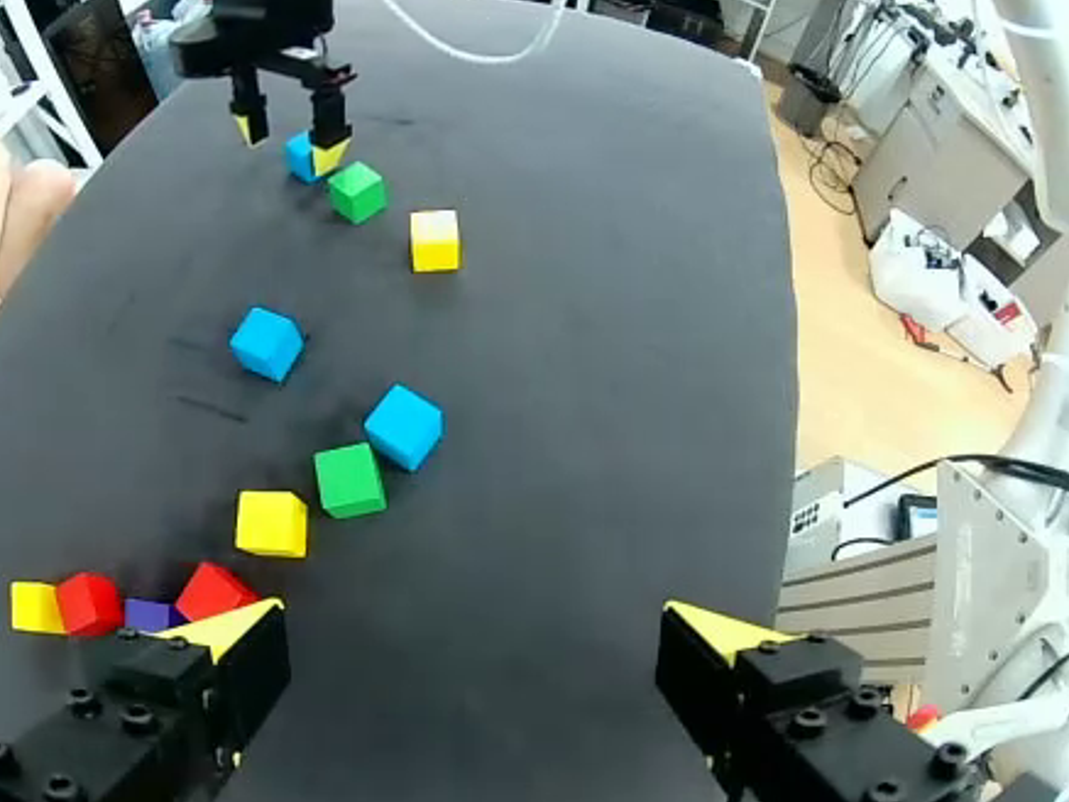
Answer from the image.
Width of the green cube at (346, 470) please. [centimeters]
3.3 centimeters

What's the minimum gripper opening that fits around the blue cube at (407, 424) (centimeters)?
3.5 centimeters

